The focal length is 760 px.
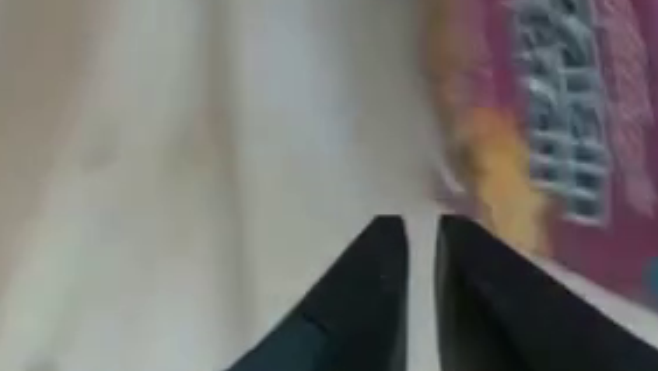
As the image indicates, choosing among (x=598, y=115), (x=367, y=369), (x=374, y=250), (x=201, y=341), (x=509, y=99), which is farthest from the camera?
(x=201, y=341)

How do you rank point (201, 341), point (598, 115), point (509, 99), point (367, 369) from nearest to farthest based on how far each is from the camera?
point (367, 369) < point (598, 115) < point (509, 99) < point (201, 341)

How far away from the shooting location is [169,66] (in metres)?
0.242

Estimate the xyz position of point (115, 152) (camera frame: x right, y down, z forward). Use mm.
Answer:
(-68, -11, 242)

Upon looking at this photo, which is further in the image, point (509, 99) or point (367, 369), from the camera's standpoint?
point (509, 99)

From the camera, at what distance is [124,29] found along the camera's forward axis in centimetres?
23.7

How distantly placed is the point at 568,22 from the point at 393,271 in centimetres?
7.1

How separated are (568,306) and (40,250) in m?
0.200

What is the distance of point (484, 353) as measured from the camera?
85mm

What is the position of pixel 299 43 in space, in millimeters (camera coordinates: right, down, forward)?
(-8, -41, 215)

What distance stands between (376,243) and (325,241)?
0.436 ft

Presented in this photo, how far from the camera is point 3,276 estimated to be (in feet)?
0.786

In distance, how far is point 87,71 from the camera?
23.7 cm

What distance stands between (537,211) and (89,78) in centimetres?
14.7

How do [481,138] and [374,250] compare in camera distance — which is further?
[481,138]

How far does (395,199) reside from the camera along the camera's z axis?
229mm

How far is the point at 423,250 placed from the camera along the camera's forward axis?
0.234 meters

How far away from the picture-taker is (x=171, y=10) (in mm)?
240

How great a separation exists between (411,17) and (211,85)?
0.225ft

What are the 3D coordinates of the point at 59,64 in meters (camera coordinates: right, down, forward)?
(-0.084, -0.038, 0.235)

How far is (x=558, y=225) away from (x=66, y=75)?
0.159 meters

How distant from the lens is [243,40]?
0.699 ft

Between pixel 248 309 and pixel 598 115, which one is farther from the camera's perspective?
pixel 248 309
